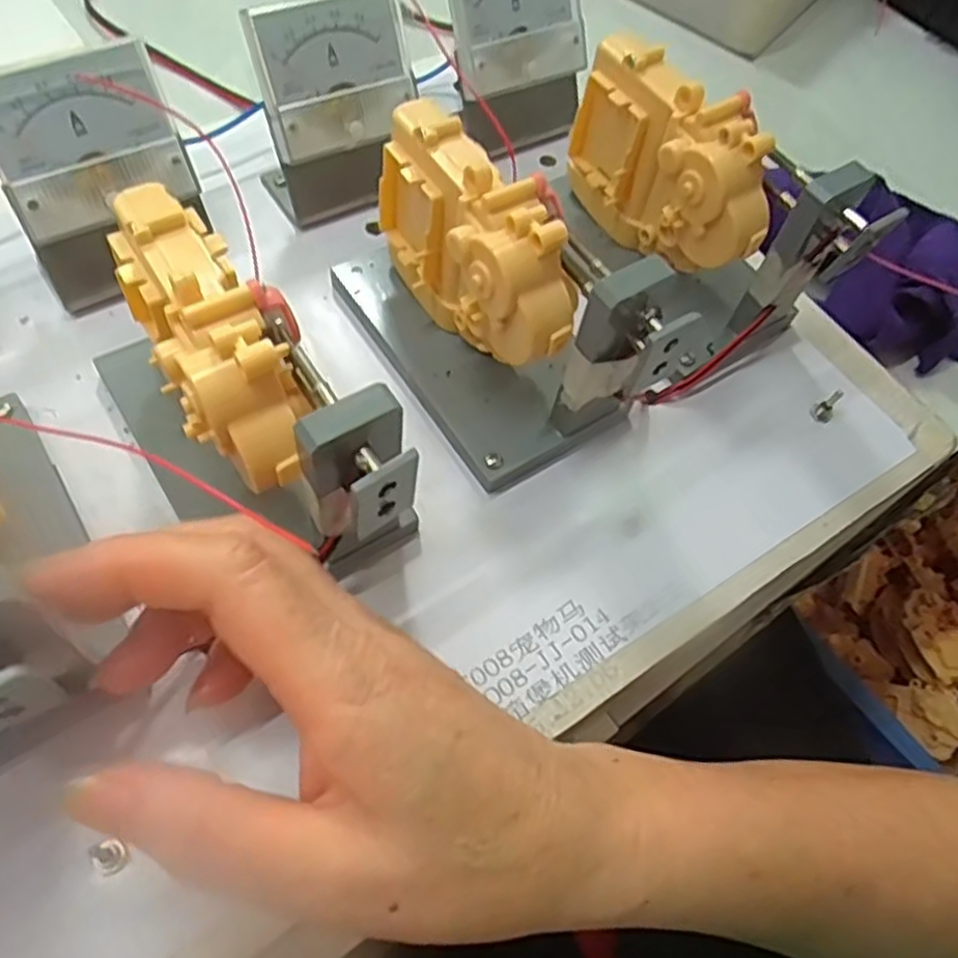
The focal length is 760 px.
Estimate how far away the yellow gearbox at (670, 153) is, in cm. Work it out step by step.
Opposite edges: (661, 47), (661, 256)
Real size ≈ 8.4 cm
Size in the image = 256 - 47 = 209 px
Depth = focal length * real size / size in the image = 760 * 8.4 / 209 = 30.5 cm
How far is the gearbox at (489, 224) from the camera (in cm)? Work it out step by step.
Opposite edges: (394, 111), (558, 352)
Real size ≈ 10.6 cm
Size in the image = sqrt((558 - 394)^2 + (352 - 111)^2) = 292 px
Depth = focal length * real size / size in the image = 760 * 10.6 / 292 = 27.6 cm
